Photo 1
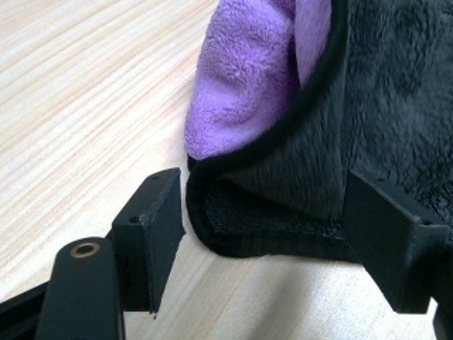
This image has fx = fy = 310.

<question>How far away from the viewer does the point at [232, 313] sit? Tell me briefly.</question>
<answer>Close to 119 millimetres.</answer>
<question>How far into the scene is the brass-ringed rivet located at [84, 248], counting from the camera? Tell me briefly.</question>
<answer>Roughly 68 millimetres.</answer>
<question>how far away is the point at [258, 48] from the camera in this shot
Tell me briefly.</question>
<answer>The depth is 134 millimetres.</answer>
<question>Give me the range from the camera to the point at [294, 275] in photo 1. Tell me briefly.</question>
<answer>Maybe 126 millimetres.</answer>
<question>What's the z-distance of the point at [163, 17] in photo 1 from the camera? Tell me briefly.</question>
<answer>Looks like 213 millimetres.</answer>
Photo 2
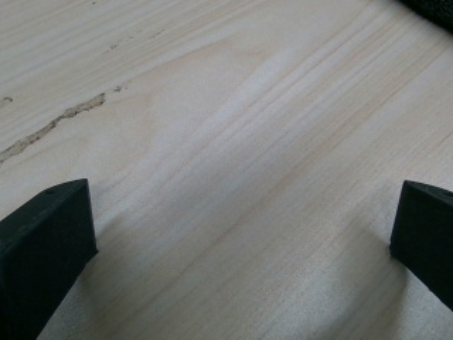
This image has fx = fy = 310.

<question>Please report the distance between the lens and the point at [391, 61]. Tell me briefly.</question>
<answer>It's about 137 millimetres away.</answer>
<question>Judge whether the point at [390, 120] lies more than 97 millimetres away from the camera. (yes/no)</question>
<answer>yes</answer>
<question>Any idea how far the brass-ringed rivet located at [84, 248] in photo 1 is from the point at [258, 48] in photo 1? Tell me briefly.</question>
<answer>Somewhere around 107 millimetres.</answer>
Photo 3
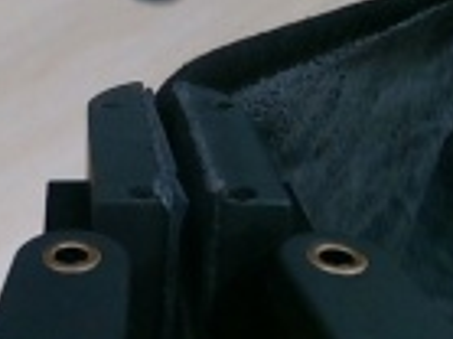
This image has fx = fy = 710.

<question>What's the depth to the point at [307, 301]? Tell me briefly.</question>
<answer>It's about 70 millimetres away.</answer>
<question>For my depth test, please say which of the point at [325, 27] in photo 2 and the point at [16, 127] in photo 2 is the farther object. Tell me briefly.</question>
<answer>The point at [325, 27] in photo 2 is more distant.</answer>
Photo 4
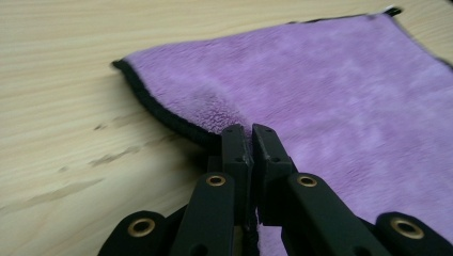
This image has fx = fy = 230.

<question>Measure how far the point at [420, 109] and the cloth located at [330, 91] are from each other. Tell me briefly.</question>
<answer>Best guess: 109 millimetres.</answer>
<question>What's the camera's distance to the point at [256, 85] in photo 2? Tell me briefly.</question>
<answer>Its depth is about 128 millimetres.</answer>
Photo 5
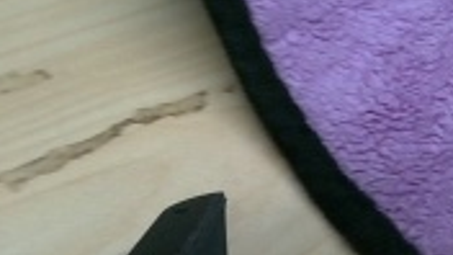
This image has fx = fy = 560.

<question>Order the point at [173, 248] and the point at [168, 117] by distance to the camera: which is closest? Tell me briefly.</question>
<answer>The point at [173, 248] is nearer the lens.</answer>
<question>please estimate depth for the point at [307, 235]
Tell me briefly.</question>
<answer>118 millimetres from the camera.</answer>
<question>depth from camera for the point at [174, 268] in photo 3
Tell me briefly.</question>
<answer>It's about 85 millimetres away.</answer>
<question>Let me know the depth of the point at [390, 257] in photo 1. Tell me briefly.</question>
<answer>Roughly 69 millimetres from the viewpoint.</answer>
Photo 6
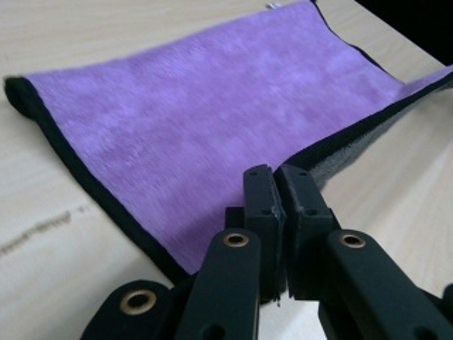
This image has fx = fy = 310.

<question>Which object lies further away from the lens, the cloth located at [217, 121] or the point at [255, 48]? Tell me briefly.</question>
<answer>Farther: the point at [255, 48]</answer>
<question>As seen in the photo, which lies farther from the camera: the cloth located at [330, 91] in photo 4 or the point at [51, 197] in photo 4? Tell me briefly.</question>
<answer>It's the cloth located at [330, 91] in photo 4.</answer>
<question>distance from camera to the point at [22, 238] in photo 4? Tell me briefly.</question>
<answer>Estimated at 113 millimetres.</answer>
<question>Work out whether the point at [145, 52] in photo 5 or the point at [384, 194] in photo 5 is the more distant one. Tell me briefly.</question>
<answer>Farther: the point at [145, 52] in photo 5</answer>
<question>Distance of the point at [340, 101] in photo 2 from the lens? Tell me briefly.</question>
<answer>About 126 millimetres.</answer>
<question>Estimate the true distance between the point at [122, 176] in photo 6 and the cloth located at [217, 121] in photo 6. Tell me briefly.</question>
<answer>Best guess: 90 millimetres.</answer>
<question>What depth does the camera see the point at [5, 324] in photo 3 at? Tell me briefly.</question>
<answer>Roughly 62 millimetres.</answer>
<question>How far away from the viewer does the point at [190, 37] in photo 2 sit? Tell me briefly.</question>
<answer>Somewhere near 140 millimetres.</answer>
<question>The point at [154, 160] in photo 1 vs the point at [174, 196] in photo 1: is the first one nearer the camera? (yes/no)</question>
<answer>no</answer>
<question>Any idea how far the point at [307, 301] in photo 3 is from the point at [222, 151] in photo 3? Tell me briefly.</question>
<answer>It comes to 26 millimetres.</answer>
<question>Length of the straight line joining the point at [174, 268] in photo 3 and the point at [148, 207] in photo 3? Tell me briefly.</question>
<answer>Close to 9 millimetres.</answer>
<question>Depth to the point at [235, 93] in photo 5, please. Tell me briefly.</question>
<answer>141 millimetres, roughly.</answer>
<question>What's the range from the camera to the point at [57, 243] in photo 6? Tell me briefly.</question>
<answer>165 millimetres from the camera.</answer>
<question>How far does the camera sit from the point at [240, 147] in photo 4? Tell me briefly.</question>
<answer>93 millimetres from the camera.</answer>
